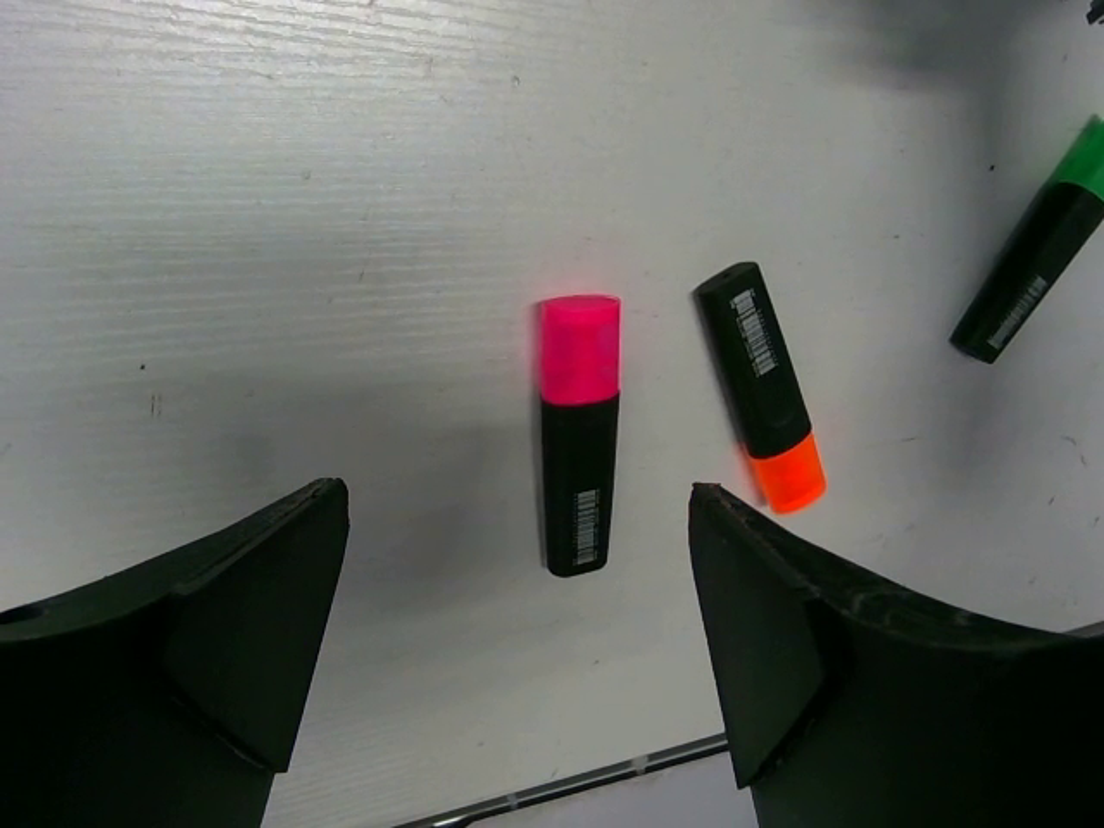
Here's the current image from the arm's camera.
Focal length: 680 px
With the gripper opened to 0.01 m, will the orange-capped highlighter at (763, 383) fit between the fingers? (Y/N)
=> N
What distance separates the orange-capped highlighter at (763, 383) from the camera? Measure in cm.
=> 24.7 cm
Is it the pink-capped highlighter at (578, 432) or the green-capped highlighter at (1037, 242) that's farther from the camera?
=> the green-capped highlighter
